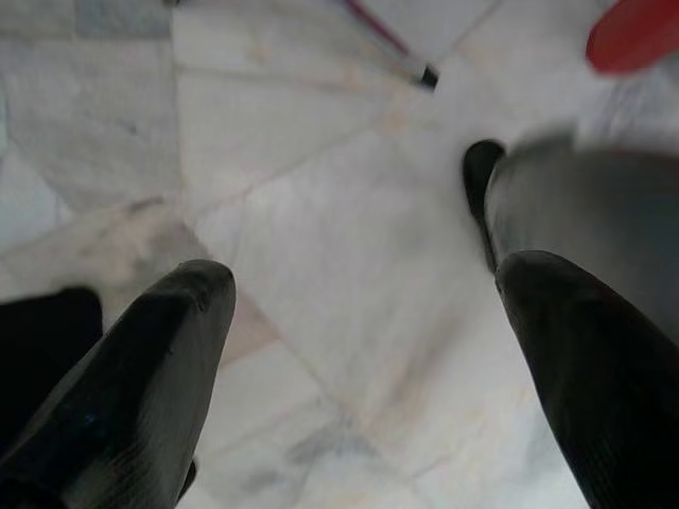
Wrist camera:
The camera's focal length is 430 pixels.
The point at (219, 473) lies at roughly 70.5 centimeters from the camera.
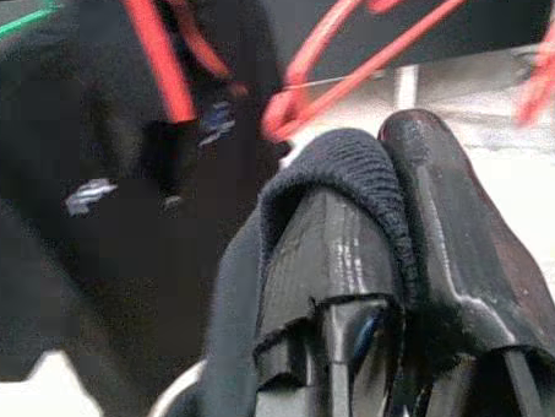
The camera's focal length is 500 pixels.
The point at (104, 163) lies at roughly 46.1 centimeters from the camera.
